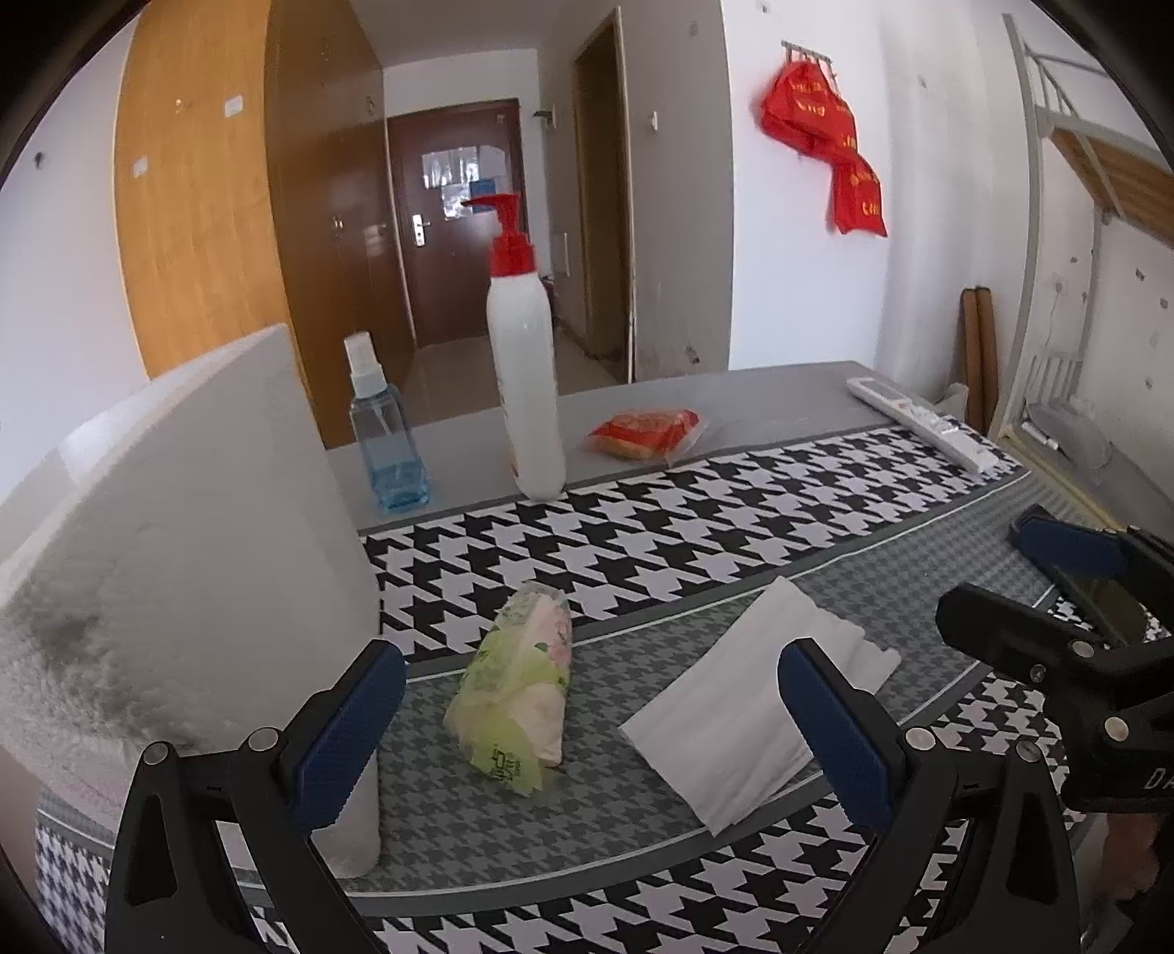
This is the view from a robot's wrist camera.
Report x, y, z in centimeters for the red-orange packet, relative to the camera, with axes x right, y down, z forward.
(4.2, -5.6, 32.9)
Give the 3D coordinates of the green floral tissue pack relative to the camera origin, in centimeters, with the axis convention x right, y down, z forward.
(-2.6, 6.8, 15.3)
